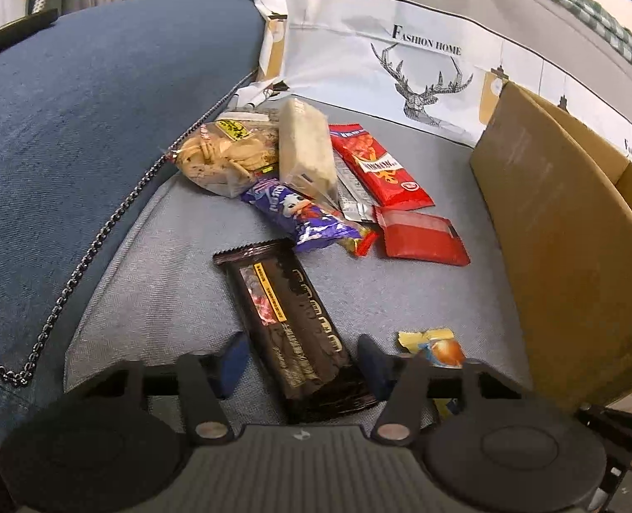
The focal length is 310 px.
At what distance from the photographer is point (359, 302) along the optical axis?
0.197 m

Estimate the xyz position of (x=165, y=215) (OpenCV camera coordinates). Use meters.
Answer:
(-0.111, -0.031, 0.209)

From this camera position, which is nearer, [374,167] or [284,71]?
[374,167]

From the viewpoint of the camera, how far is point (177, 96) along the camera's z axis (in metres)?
0.210

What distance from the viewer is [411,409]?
67 millimetres

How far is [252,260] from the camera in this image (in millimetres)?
180

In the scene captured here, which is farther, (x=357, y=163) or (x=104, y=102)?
(x=357, y=163)

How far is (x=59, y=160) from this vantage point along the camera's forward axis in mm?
105

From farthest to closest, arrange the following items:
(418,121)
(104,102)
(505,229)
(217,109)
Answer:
(418,121) > (217,109) > (505,229) > (104,102)

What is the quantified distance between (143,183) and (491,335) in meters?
0.278

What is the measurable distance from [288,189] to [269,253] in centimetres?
5.3

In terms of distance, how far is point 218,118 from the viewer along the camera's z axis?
11.31 inches

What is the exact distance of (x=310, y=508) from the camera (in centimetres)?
4.0

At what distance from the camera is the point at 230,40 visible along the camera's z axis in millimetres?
283

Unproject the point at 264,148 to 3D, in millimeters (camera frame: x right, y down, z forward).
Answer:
(-42, -90, 244)

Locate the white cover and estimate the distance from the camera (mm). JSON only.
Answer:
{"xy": [429, 67], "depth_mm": 452}

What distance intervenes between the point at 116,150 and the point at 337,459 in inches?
7.57

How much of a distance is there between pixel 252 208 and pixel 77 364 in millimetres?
171
